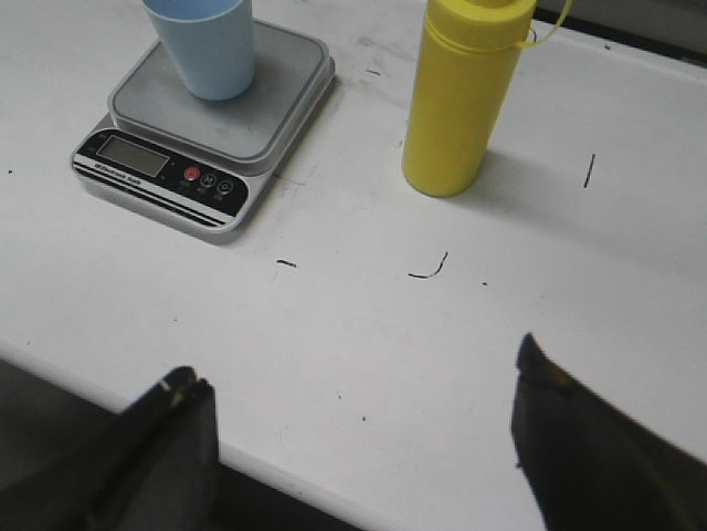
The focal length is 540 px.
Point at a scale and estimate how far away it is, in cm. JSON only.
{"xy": [178, 157], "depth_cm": 42.4}
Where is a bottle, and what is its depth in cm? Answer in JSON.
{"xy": [472, 43], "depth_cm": 30.7}
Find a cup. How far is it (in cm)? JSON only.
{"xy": [204, 33], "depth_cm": 36.2}
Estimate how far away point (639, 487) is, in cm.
6.9
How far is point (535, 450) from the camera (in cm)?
10.3
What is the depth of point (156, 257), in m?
0.406
